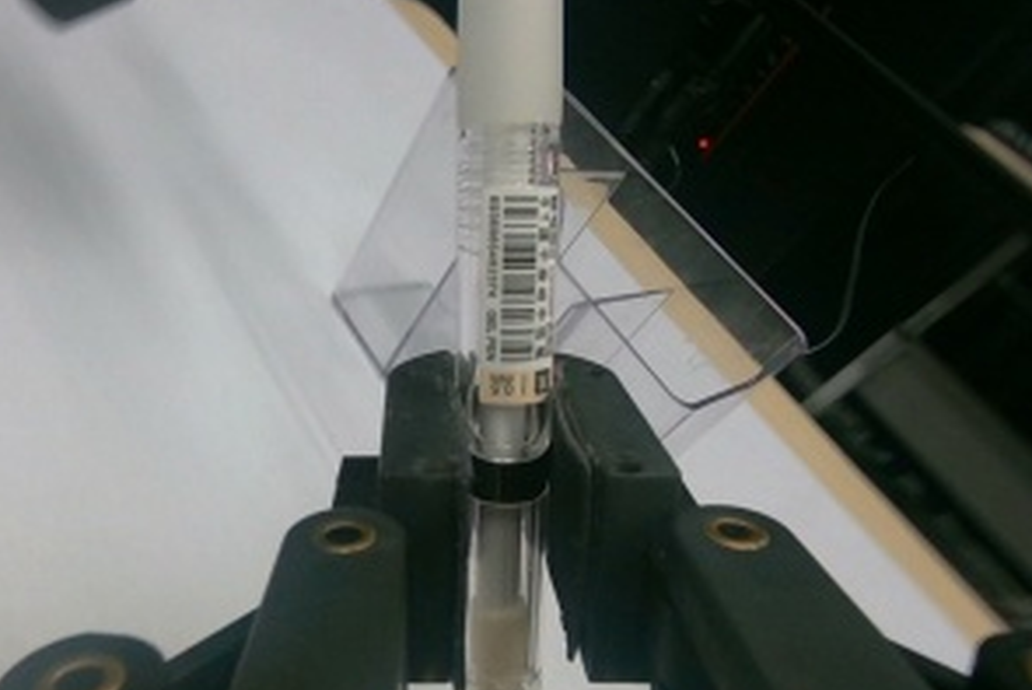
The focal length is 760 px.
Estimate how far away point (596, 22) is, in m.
1.51
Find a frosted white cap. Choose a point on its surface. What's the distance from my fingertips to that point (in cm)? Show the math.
Where the fingertips would meet: at (488, 432), depth ≈ 11.2 cm
Frosted white cap: at (509, 8), depth ≈ 7.9 cm
Forward = object depth − fingertip depth = 7.9 − 11.2 = -3.3 cm
Right of the fingertips ≈ 0.0 cm
Down from the fingertips ≈ -4.6 cm
Straight-line distance = √(forward² + right² + down²) = √((-3.3)² + 0.0² + (-4.6)²) = 5.7 cm
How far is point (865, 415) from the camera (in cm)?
168.7
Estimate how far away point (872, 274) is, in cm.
166.1
